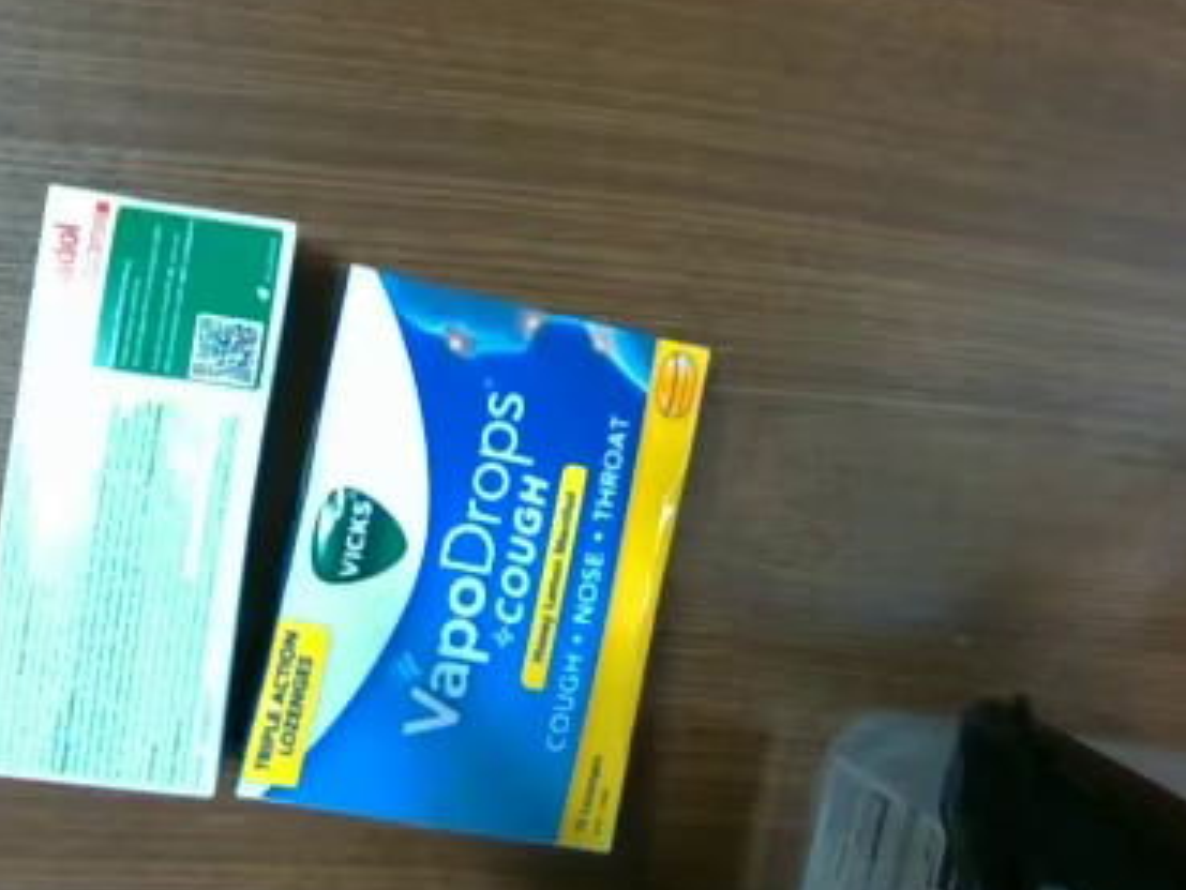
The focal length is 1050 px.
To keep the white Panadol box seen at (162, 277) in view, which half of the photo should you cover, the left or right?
Right
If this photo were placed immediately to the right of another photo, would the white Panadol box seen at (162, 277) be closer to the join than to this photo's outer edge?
Yes
